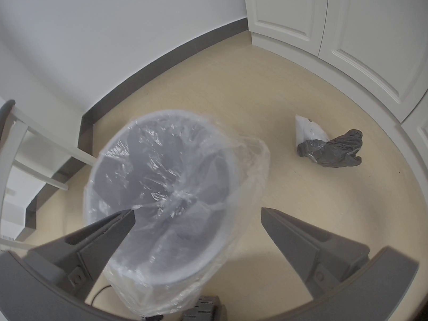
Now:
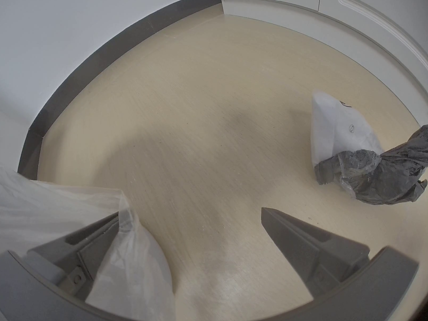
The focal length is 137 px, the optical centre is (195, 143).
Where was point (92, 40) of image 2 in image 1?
[150, 53]
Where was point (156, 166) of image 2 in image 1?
hidden
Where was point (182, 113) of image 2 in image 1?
[231, 119]
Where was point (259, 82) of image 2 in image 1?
[273, 105]
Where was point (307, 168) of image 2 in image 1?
[294, 149]
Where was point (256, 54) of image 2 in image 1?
[273, 85]
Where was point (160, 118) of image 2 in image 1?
[218, 120]
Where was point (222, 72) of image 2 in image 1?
[253, 96]
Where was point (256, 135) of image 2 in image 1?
[270, 133]
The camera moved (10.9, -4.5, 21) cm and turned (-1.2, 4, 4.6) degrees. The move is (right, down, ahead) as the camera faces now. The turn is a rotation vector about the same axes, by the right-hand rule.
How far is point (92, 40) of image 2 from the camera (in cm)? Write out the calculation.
Match in image 1: (150, 53)
Lens distortion: too large to triangulate
Depth ≈ 40.5 cm
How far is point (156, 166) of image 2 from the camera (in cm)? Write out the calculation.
Match in image 1: hidden, so can't triangulate
Depth ≈ 22.4 cm
